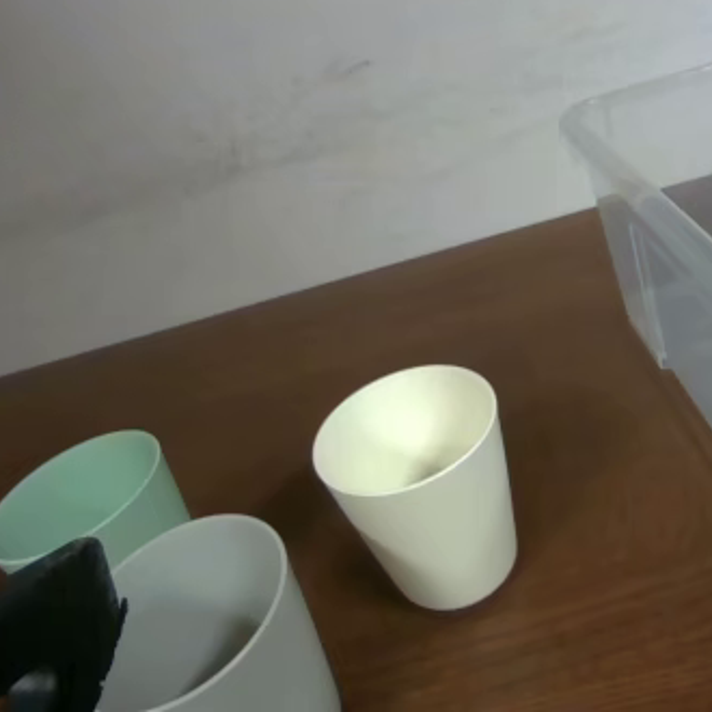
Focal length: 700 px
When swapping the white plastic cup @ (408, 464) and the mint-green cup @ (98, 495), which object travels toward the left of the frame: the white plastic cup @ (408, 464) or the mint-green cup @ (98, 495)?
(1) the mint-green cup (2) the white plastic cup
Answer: 2
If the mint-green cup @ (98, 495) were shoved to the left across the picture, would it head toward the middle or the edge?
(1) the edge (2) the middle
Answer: 1
